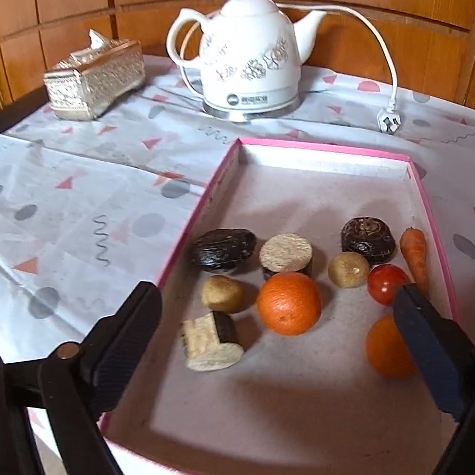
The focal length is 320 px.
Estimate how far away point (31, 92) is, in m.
0.628
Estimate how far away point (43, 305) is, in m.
0.190
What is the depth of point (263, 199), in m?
0.298
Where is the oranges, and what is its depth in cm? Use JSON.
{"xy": [288, 302], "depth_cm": 17.1}
